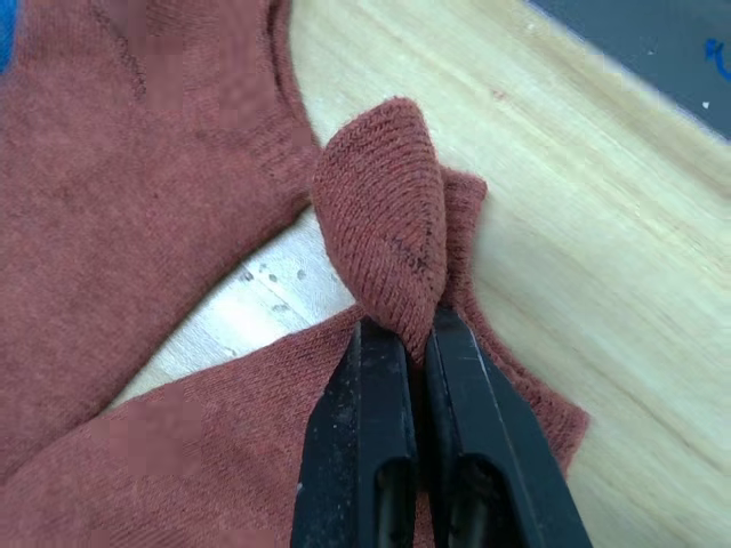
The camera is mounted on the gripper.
Estimate the true distance between the spot at pixel [471, 314] and the spot at pixel [78, 243]. In m, please. Tell me briefly.
I'd say 0.094 metres.

whats closer to the camera the spot at pixel [78, 243] or the spot at pixel [415, 320]
Tell me briefly.
the spot at pixel [415, 320]

From the camera, how far is the spot at pixel [541, 263]? In m, please. Tell me briefly.
It's 0.111 metres away.

